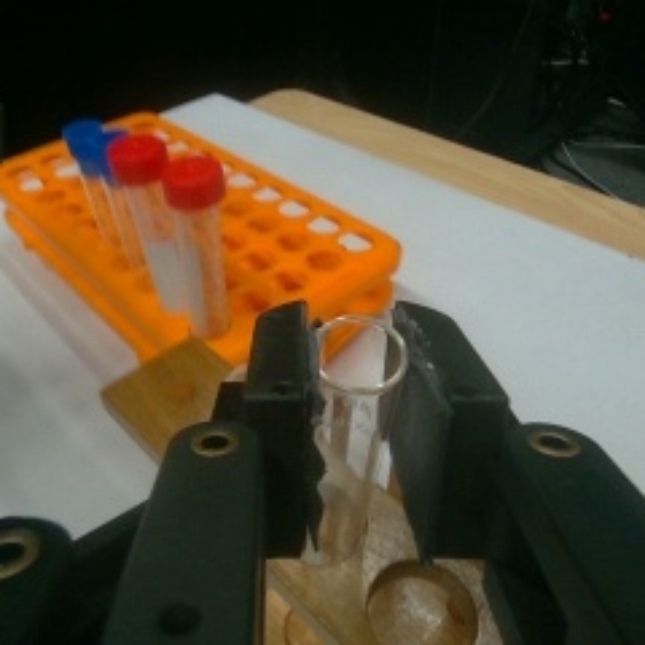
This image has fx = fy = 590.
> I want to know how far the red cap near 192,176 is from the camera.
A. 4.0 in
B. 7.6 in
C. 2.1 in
B
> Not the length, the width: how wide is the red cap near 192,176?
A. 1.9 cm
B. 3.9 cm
A
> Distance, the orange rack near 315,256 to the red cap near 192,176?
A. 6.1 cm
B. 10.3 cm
B
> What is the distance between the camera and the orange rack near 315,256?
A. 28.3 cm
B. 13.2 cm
A
